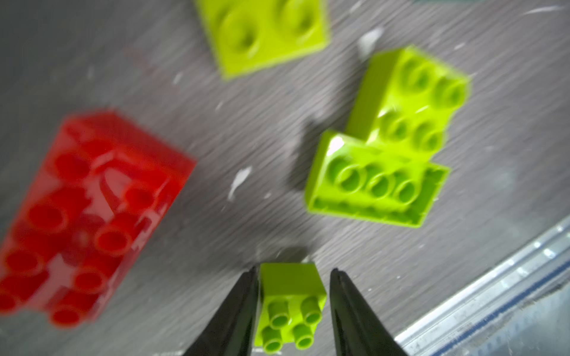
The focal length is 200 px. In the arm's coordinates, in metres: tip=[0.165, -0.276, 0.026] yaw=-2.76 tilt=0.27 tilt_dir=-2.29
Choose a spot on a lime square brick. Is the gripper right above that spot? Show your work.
Lime square brick: pixel (294, 293)
Going straight down, the gripper lands at: (290, 284)
Offset right in the picture ≈ 0.000 m
Offset up in the picture ≈ 0.001 m
Picture right, in the arm's axes = (cos(yaw), sin(yaw)) = (cos(-2.76), sin(-2.76)) = (-0.928, -0.372)
Picture up, in the arm's axes = (-sin(yaw), cos(yaw)) = (0.372, -0.928)
Move = offset right · picture right + offset up · picture up = 0.000 · (-0.928, -0.372) + 0.001 · (0.372, -0.928) = (0.000, -0.001) m
New position = tip + move = (0.165, -0.276) + (0.000, -0.001) = (0.165, -0.277) m
Distance to move = √(0.000² + (-0.001)²) = 0.001 m
Lined up (within 0.02 m)? 0.001 < 0.02, so yes
